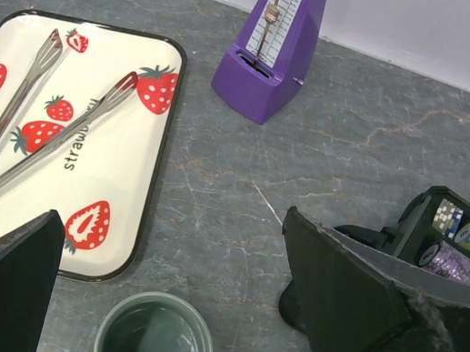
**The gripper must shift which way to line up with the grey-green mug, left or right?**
To line up with the grey-green mug, the gripper must shift left.

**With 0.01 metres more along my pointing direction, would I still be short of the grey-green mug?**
yes

